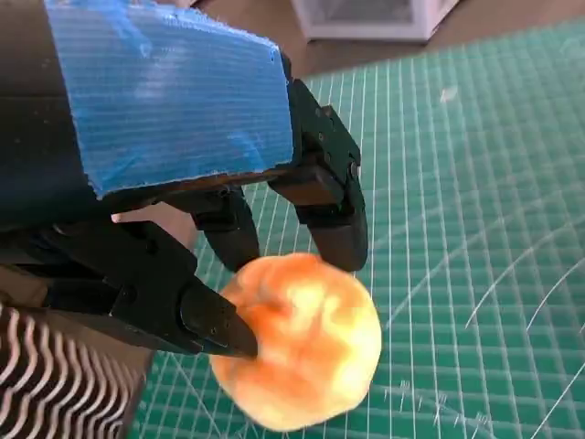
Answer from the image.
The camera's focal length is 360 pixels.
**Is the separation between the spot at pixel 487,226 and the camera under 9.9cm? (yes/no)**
no

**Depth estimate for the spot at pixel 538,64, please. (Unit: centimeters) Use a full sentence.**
The z-distance from the camera to the spot at pixel 538,64 is 24.5cm.

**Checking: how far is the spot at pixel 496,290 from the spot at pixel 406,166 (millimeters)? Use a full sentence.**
As the crow flies, the spot at pixel 496,290 to the spot at pixel 406,166 is 96mm.

